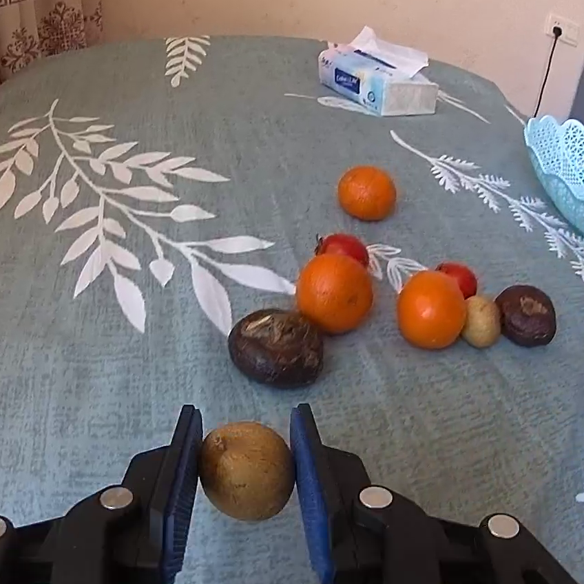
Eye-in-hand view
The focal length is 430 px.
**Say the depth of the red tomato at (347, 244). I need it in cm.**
Depth: 22.3 centimeters.

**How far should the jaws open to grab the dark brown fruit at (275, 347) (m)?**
About 0.040 meters, judging by the image.

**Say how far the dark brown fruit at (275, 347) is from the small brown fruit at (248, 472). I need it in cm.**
It's about 8.0 centimeters.

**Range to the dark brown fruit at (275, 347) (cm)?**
About 17.5 centimeters from the camera.

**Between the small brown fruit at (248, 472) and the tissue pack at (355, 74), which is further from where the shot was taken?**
The tissue pack.

